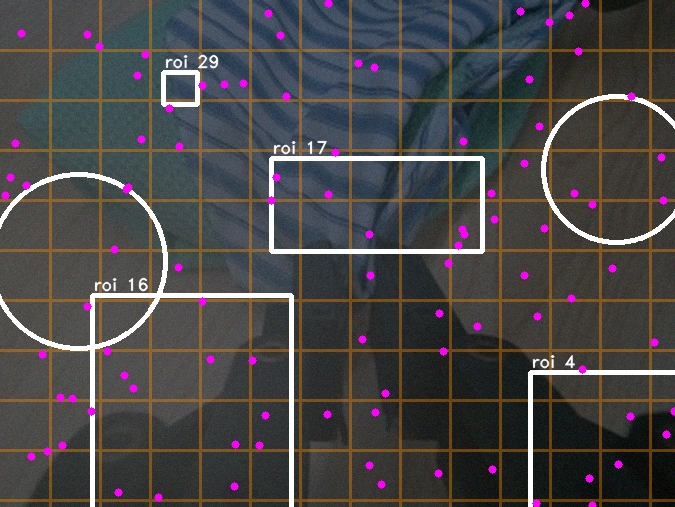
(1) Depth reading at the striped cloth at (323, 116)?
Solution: 10.0 centimeters
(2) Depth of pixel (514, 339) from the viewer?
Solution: 11.9 centimeters
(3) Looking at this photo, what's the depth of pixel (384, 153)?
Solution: 9.6 centimeters
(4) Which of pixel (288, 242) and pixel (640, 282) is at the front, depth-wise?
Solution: Pixel (288, 242)
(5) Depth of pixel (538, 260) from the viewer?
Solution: 12.7 centimeters
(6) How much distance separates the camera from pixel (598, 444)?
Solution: 5.4 centimeters
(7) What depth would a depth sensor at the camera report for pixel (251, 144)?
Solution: 9.9 centimeters
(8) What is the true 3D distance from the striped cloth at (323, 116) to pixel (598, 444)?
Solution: 7.6 centimeters
